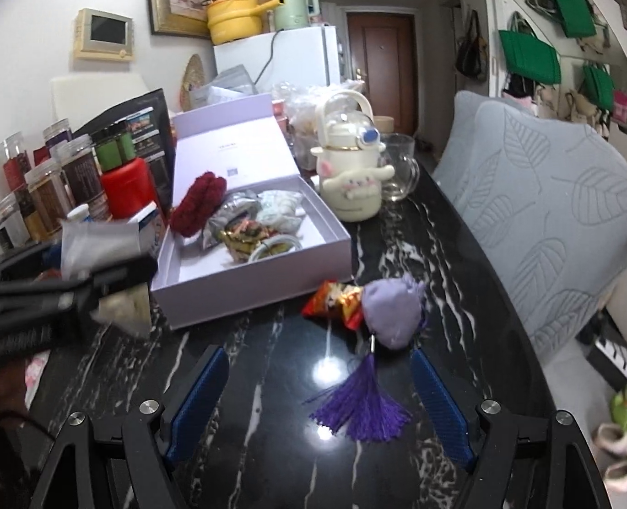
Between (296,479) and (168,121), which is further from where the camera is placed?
(168,121)

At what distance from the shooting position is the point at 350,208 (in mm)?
407

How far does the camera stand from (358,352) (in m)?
0.246

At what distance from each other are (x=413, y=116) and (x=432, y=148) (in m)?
0.681

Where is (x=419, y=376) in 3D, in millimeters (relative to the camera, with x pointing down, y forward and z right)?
(49, 100, 43)

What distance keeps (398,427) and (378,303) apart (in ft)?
0.342

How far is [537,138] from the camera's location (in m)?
0.341

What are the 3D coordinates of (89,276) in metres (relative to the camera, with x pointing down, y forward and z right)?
(0.009, 0.105, -0.108)

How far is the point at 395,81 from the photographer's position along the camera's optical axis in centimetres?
326.2

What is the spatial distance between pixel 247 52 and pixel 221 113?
0.648 metres

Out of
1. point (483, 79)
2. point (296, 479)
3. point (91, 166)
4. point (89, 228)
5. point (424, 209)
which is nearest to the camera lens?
point (89, 228)

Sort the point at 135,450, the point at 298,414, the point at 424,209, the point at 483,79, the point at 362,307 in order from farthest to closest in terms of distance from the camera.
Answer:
1. the point at 483,79
2. the point at 424,209
3. the point at 362,307
4. the point at 298,414
5. the point at 135,450

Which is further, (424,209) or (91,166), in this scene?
(424,209)

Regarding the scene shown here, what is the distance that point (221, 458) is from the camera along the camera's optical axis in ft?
0.560

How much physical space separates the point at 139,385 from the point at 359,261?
297mm

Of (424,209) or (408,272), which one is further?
(424,209)

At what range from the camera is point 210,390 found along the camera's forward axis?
8.6 cm

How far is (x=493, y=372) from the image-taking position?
20.4 centimetres

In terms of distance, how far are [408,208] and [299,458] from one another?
1.347ft

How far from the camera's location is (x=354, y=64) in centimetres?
320.0

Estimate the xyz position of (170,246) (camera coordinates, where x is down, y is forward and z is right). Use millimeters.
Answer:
(-14, 365, -202)

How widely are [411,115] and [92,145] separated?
4.062 metres

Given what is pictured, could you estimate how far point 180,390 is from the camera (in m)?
0.075
